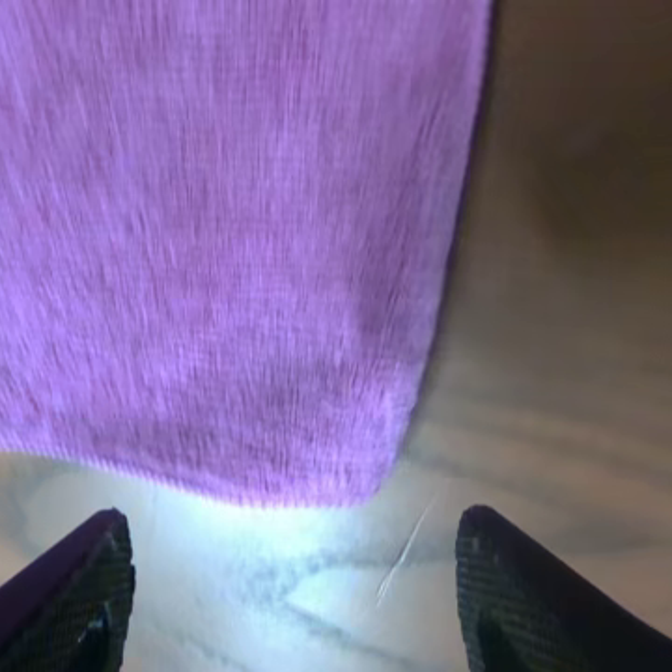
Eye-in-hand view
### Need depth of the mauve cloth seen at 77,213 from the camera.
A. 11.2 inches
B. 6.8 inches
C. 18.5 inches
B.

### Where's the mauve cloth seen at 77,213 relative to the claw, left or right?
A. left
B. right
A.

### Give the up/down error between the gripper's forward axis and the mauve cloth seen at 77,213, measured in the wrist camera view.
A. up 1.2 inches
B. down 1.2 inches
A.

